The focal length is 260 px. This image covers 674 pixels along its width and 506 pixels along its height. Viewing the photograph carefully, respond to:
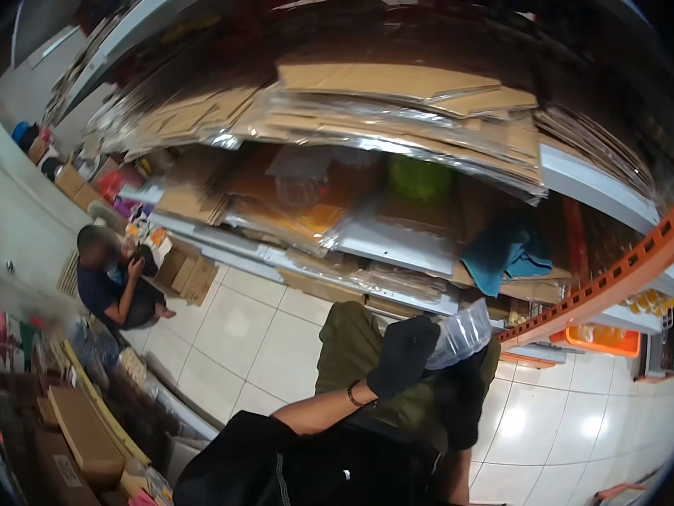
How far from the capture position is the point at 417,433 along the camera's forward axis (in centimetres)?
43.3

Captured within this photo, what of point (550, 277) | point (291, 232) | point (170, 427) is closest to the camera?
point (550, 277)

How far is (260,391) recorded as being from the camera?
42.24 inches

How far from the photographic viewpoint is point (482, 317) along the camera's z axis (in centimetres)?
29.8

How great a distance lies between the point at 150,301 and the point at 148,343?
1004 mm

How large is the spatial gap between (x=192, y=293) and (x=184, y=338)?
1.012 feet

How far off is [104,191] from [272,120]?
119.43 inches

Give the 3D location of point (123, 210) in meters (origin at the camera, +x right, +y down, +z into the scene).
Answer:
(-2.147, -0.440, 1.926)

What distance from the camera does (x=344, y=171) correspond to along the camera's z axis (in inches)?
23.58

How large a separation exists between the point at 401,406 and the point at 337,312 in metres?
0.326

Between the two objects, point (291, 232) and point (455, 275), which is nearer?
point (455, 275)

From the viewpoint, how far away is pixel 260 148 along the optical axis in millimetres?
681

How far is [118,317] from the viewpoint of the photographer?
109.3cm

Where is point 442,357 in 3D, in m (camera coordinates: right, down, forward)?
(0.137, 0.133, 0.293)

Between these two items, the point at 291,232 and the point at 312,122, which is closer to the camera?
the point at 312,122

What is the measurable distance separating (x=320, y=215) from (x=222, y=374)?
3.438ft

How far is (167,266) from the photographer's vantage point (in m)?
1.370

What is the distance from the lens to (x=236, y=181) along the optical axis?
682mm

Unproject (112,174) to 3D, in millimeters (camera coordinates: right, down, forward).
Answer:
(-2416, -871, 1905)

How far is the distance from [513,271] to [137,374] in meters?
1.563

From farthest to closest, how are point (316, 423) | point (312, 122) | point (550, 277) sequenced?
point (550, 277)
point (316, 423)
point (312, 122)

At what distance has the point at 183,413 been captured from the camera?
89.5cm
